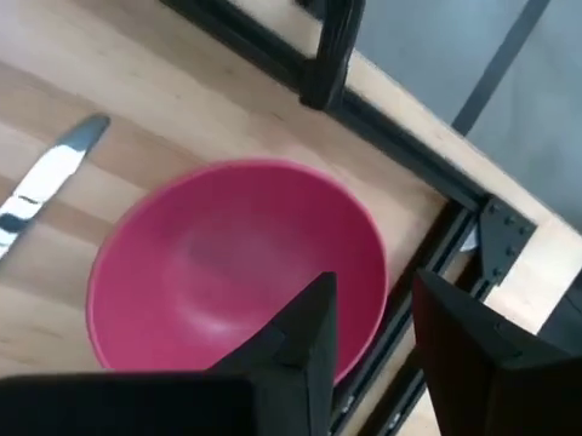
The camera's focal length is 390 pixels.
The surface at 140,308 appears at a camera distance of 0.220 m.
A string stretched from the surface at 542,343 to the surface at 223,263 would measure 0.213 m.
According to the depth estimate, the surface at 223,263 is 0.255 m from the camera.
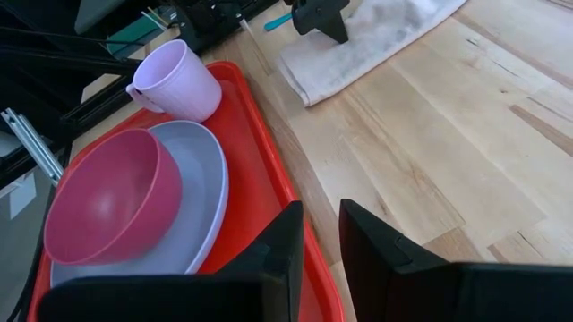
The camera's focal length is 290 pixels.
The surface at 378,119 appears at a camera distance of 0.305 m.
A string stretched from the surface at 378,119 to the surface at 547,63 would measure 0.154 m.
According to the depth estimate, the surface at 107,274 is 0.336 m from the camera.
